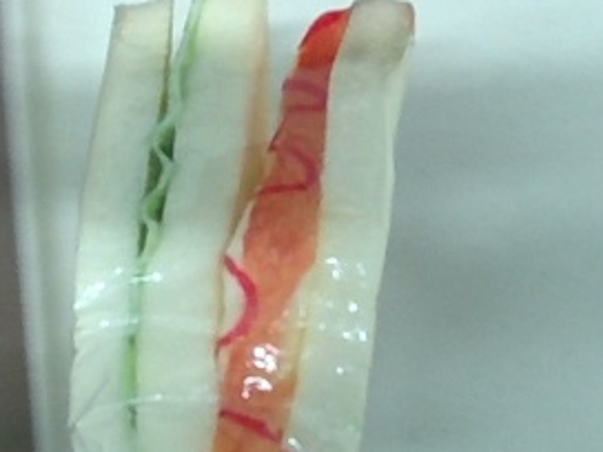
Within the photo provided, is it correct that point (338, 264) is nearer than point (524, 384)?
Yes

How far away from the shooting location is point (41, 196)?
23.0 cm

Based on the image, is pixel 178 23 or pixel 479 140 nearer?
pixel 178 23

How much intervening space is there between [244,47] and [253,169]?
0.023 m

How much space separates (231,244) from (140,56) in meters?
0.037

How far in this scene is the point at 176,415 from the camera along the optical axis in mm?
121

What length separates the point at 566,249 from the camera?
252 mm

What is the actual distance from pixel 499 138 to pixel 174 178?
0.440 ft

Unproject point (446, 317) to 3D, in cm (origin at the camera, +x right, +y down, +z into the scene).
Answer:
(4.2, 2.7, 25.4)

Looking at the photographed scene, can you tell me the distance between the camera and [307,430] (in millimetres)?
120

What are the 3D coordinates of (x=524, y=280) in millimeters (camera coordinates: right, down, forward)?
(65, 16, 254)

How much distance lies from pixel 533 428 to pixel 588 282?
0.049m

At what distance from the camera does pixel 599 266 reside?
10.04 inches

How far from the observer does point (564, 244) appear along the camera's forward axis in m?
0.252

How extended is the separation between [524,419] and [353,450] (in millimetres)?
161

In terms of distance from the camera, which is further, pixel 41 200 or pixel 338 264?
pixel 41 200

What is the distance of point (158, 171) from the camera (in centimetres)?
13.0

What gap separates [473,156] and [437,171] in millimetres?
11

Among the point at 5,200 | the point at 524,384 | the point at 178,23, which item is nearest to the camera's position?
the point at 178,23

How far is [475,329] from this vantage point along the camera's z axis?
0.842ft

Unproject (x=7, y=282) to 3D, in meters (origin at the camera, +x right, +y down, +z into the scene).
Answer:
(-0.083, 0.016, 0.240)

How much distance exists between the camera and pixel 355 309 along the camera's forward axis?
12.4 centimetres

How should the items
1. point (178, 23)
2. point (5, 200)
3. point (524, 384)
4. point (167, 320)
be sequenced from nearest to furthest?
point (167, 320) → point (178, 23) → point (5, 200) → point (524, 384)
